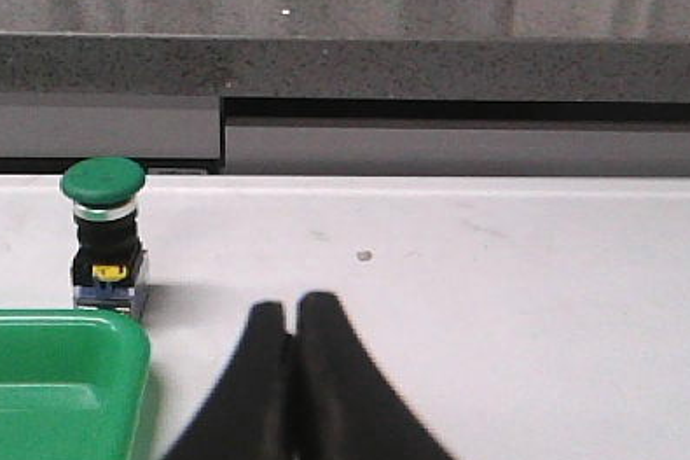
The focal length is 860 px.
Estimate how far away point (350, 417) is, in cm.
8.2
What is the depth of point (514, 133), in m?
0.558
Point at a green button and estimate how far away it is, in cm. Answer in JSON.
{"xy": [100, 182], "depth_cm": 39.5}
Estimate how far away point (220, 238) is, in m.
0.494
